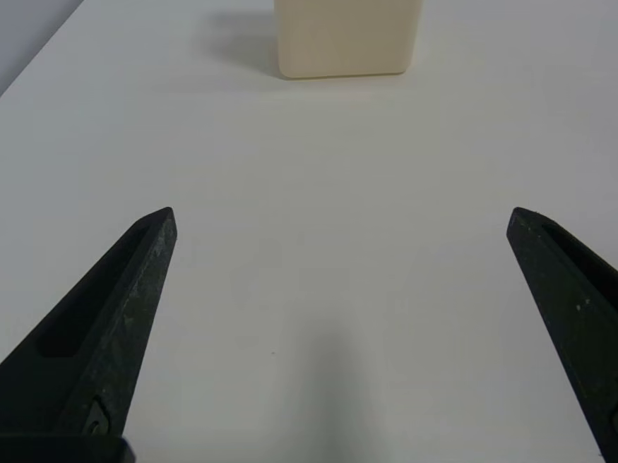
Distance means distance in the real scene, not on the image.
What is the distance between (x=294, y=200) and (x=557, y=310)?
0.194 metres

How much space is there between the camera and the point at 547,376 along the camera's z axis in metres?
0.204

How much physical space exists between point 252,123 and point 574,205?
22.2 cm

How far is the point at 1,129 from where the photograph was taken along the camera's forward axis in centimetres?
33.5

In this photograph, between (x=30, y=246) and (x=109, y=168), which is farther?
(x=109, y=168)

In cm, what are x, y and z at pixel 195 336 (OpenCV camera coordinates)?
(-5.4, 5.1, 21.9)

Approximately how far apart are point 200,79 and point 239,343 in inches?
9.92

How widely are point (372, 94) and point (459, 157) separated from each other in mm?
95

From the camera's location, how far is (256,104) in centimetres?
35.4

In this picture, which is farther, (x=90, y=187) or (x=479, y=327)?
(x=90, y=187)

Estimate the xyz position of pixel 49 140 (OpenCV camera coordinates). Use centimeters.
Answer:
(-18.8, -6.6, 32.5)

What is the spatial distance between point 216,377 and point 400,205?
0.146 m

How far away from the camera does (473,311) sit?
22.7 centimetres

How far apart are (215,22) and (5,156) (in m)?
0.248

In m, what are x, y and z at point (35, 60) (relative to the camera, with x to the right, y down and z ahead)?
(-0.249, -0.156, 0.409)

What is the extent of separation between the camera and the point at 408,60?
0.380m

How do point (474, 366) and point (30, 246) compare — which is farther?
point (30, 246)

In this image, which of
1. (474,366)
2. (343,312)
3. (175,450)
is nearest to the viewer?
(175,450)

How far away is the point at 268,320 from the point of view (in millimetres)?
225

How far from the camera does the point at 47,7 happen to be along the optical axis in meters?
0.449

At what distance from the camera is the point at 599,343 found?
86mm

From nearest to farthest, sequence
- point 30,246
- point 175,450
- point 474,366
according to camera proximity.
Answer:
point 175,450 < point 474,366 < point 30,246

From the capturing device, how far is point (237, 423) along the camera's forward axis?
19.1 centimetres
